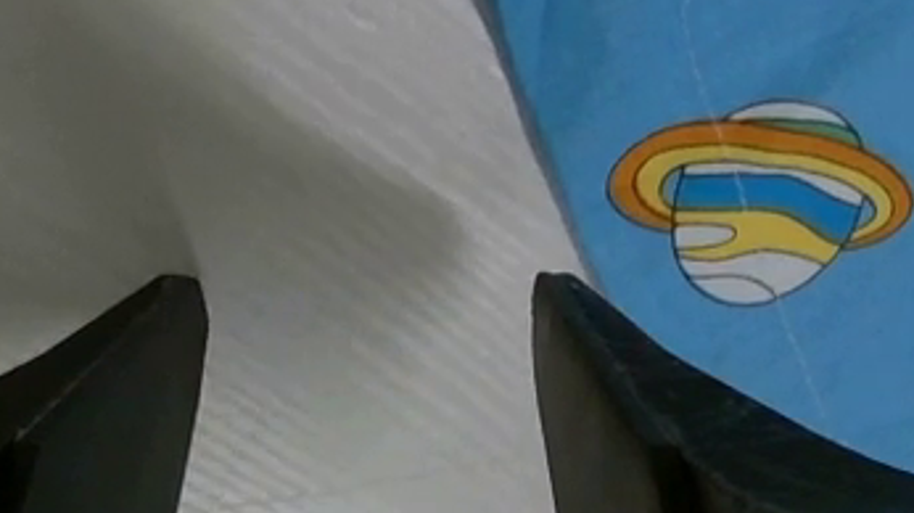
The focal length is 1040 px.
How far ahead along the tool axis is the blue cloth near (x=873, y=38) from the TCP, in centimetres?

4.1cm

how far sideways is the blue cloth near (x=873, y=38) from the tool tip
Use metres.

Right: 0.082m

